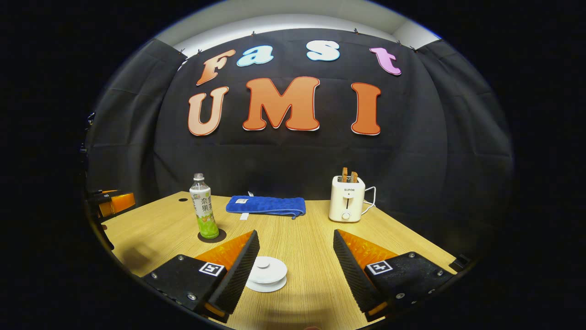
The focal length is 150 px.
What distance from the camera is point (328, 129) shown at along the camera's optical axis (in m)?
0.724

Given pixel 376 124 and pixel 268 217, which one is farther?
pixel 376 124

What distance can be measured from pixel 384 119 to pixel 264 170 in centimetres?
77.4

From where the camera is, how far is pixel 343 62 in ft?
2.100

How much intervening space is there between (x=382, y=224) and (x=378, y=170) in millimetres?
434

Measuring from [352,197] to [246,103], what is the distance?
2.351 ft

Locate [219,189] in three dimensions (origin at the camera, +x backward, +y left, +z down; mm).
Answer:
(-772, 430, 137)

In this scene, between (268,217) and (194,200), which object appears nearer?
(194,200)

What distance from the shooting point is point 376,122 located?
70.7cm

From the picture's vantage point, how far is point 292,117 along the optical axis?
69.9 centimetres

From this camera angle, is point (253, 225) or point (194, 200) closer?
point (194, 200)

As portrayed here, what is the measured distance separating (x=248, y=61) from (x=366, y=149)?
3.031 ft

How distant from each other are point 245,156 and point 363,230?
2.195ft

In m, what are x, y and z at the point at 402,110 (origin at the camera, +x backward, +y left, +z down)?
(-0.673, -0.705, -0.427)

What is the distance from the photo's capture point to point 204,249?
28.5 cm

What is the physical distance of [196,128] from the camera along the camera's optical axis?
683 millimetres

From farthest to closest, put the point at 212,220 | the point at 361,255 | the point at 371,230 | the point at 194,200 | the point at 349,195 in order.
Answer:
1. the point at 349,195
2. the point at 371,230
3. the point at 212,220
4. the point at 194,200
5. the point at 361,255

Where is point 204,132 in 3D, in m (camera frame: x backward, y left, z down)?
(-0.697, 0.503, -0.235)

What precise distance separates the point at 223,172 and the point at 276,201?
348mm

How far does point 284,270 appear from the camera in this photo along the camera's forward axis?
0.197 metres

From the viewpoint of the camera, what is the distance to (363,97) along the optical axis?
0.676m

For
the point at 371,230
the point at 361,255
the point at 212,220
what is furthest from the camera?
the point at 371,230

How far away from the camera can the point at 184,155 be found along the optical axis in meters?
0.703
